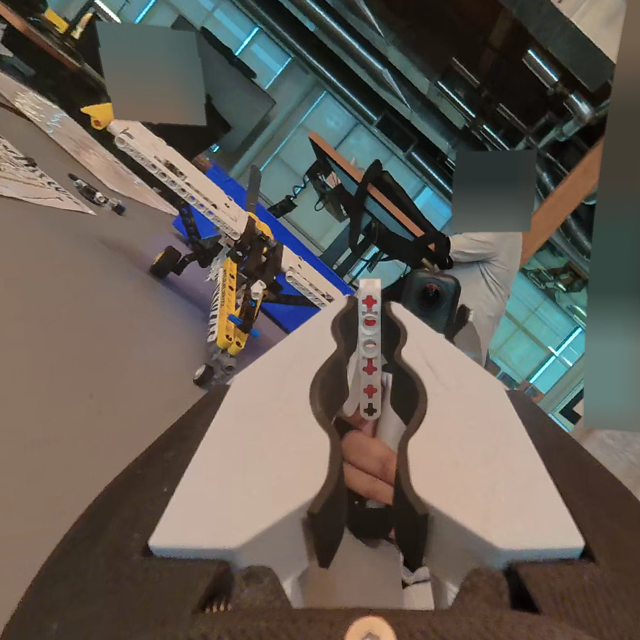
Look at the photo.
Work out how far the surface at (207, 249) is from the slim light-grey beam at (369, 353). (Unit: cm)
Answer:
29.6 centimetres
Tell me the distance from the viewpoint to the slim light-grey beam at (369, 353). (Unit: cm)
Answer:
13.6 centimetres
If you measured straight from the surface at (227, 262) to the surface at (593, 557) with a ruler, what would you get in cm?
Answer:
33.6 centimetres
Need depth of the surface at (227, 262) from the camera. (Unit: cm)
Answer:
36.5 centimetres
